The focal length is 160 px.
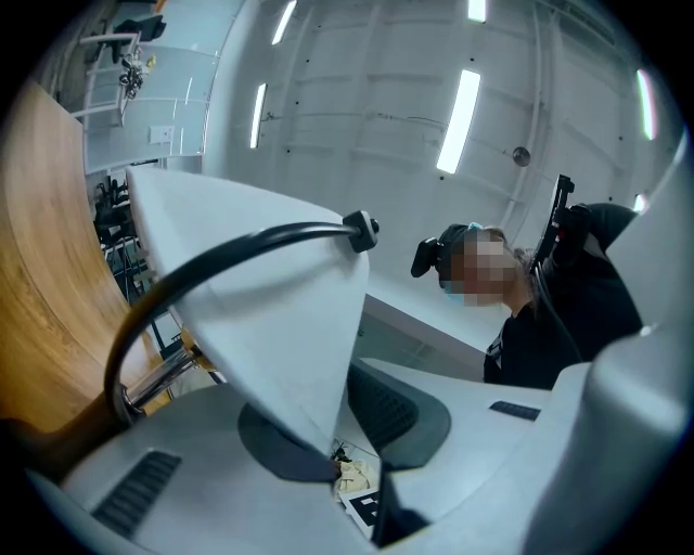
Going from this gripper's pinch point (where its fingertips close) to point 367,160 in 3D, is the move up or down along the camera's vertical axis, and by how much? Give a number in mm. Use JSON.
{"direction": "up", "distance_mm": 1905}

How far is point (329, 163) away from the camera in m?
2.55

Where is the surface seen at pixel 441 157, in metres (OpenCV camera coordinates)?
(0.877, -1.095, 1.168)

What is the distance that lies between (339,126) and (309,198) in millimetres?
1431

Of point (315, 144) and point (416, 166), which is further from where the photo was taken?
point (315, 144)

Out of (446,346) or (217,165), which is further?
(217,165)

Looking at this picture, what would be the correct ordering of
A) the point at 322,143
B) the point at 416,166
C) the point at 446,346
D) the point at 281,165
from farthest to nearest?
the point at 281,165, the point at 322,143, the point at 416,166, the point at 446,346

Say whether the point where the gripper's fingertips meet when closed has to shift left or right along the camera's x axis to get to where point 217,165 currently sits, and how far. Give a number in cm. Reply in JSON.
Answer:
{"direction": "left", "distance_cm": 299.8}

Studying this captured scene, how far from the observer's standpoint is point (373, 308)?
5.152ft

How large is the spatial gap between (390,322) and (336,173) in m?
2.55

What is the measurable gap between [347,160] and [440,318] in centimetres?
270.4

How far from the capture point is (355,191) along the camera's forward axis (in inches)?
100.66

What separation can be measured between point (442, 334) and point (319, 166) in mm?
3182

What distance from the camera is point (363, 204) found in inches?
101.31

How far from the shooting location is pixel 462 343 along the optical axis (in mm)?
1221

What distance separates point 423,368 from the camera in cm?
277.3

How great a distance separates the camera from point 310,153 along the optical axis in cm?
259.9

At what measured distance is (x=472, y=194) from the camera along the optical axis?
171.0 centimetres

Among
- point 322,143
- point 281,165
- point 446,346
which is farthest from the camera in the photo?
point 281,165

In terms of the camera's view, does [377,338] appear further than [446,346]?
Yes

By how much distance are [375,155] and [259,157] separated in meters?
2.53

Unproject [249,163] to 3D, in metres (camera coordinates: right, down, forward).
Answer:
(-2.168, -2.595, 2.946)

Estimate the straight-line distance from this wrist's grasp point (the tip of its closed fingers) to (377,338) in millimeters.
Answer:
3066

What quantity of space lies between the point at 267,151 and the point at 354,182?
6.868 feet

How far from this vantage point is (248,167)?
300.2 centimetres

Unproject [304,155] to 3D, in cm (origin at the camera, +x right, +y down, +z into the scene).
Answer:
(-79.8, -234.7, 266.8)

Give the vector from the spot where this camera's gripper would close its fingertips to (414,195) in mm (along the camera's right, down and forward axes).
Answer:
(1001, -1252, 2034)
